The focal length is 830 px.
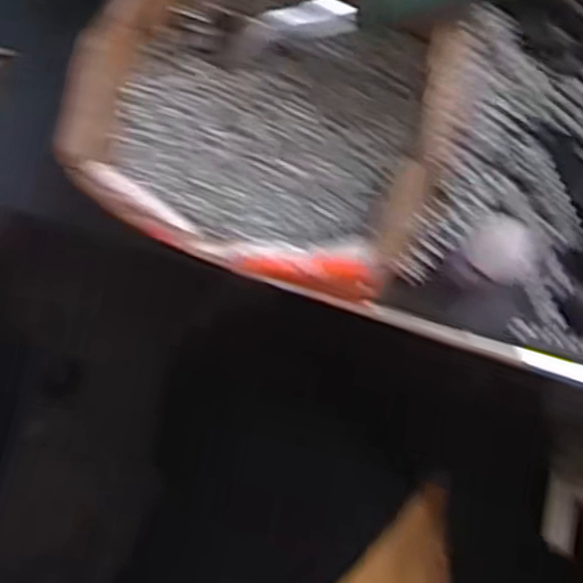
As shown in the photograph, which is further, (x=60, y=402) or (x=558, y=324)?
(x=60, y=402)

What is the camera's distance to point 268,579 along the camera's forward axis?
19.78 inches

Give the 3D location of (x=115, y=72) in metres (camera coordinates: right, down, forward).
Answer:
(-0.080, -0.100, 0.367)

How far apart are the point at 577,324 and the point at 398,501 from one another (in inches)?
6.55

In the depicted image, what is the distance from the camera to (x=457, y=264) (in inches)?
16.01

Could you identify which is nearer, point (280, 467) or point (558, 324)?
point (558, 324)

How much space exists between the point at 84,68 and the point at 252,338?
0.233 meters

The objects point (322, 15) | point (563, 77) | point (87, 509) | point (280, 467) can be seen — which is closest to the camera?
point (322, 15)

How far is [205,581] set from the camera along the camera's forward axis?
1.678 feet

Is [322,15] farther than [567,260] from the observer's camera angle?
No

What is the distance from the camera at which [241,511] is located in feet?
1.700

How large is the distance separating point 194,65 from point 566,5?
0.190 meters

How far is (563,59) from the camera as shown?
41.7cm

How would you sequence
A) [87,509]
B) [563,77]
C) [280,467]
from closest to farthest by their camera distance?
[563,77] < [280,467] < [87,509]

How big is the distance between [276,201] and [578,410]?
0.244 metres

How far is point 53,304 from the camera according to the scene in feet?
3.318

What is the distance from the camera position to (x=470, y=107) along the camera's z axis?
1.308 ft

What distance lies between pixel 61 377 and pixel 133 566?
502 mm

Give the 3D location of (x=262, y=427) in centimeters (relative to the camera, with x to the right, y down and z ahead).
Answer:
(-1.8, 7.9, 52.5)

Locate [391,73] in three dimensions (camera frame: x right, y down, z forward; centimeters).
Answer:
(5.0, -10.8, 40.2)

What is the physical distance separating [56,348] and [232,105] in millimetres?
668

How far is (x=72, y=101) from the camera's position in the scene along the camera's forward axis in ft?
1.130

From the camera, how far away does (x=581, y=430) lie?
523mm
